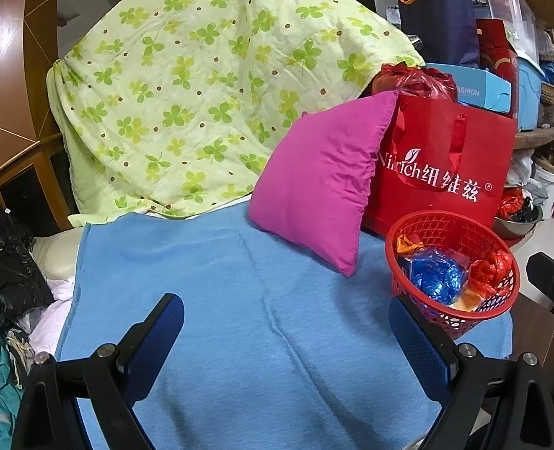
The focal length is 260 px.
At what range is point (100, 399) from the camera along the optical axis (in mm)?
46

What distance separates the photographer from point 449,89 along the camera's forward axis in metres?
0.468

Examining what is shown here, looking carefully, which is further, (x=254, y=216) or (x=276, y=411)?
(x=254, y=216)

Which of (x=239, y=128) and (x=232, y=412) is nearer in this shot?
(x=232, y=412)

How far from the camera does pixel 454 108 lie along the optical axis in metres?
0.355

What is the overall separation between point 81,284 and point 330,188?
2.354 ft

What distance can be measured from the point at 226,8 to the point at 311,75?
58.4 cm

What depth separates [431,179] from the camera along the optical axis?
437 millimetres

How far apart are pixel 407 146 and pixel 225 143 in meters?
0.742

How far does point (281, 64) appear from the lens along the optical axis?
75.9 cm

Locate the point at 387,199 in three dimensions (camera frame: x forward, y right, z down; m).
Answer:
(0.542, 0.248, -0.057)

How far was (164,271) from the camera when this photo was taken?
1.989ft

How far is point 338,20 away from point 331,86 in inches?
9.38

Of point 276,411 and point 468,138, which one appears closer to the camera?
point 276,411

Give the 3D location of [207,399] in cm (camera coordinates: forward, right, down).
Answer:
(32.0, -10.8, 26.6)

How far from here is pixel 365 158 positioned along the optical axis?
0.476 meters

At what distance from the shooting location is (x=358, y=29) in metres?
0.587

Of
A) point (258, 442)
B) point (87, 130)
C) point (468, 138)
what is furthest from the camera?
point (87, 130)

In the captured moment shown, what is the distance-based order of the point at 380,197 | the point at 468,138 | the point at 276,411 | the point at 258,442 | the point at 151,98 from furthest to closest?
the point at 151,98, the point at 380,197, the point at 468,138, the point at 276,411, the point at 258,442

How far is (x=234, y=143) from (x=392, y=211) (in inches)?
28.28

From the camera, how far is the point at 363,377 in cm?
32.3

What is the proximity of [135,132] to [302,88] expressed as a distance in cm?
68.9

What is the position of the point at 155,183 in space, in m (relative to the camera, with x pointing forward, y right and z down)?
(0.895, -0.460, -0.155)
